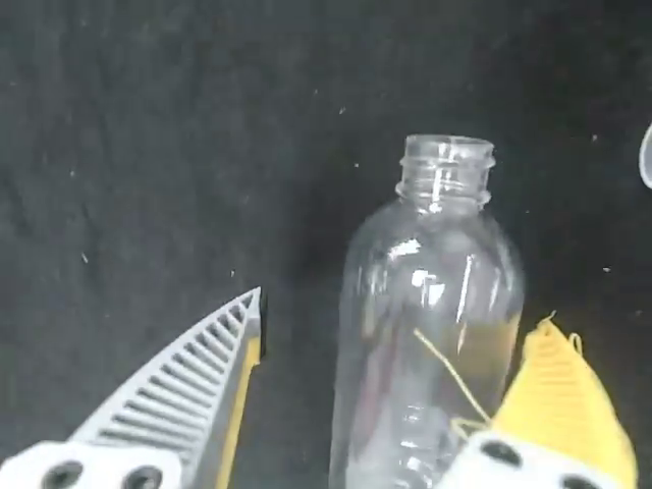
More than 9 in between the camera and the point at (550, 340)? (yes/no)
no
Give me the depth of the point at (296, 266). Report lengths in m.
roughly 0.139 m
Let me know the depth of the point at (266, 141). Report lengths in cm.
roughly 12.9 cm
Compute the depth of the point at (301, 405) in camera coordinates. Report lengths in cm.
roughly 15.3 cm
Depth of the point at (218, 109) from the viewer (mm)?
roughly 128 mm
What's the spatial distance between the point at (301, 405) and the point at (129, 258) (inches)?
roughly 2.9 in
